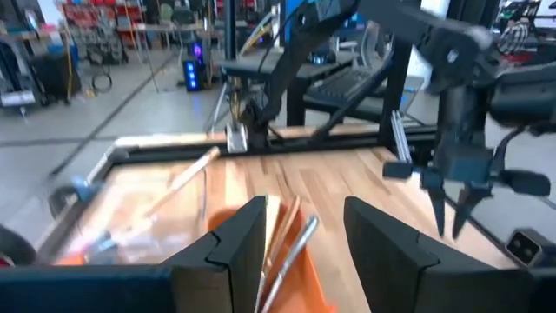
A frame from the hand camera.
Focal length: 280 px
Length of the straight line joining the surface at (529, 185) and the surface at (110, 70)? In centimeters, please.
roughly 610 centimeters
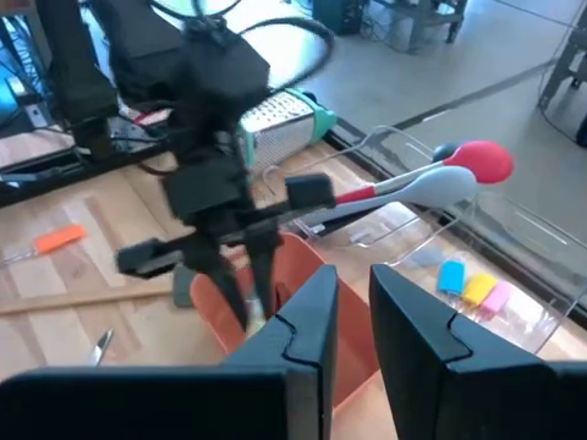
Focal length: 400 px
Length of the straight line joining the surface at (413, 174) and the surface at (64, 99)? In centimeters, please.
roughly 50 centimeters
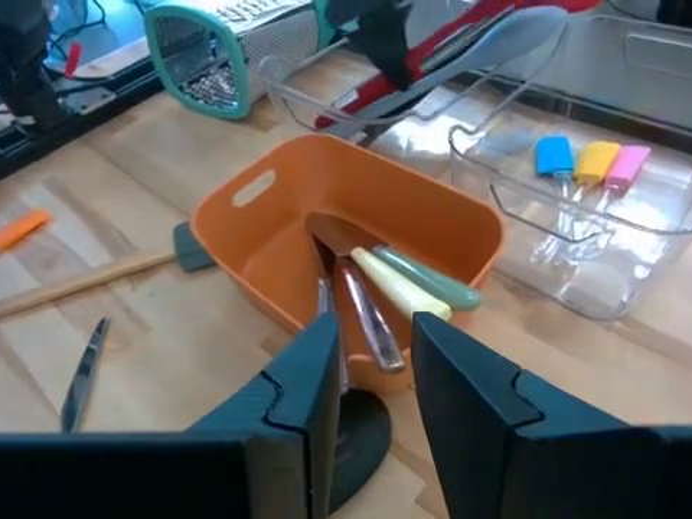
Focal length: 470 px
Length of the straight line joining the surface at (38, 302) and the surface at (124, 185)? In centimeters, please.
roughly 16 centimeters
